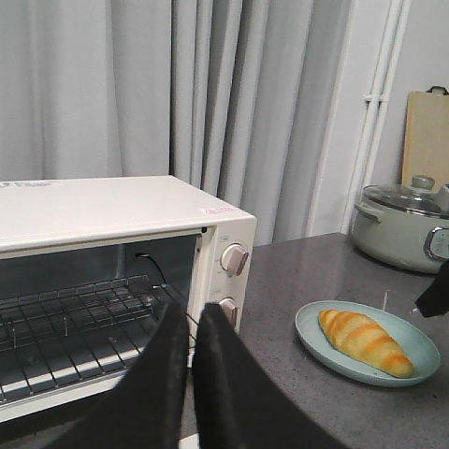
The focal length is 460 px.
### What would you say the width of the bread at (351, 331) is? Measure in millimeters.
58 mm

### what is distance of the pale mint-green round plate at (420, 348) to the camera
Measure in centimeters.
69 cm

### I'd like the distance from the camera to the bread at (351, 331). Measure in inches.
26 in

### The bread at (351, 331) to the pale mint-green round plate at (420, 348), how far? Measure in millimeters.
123 mm

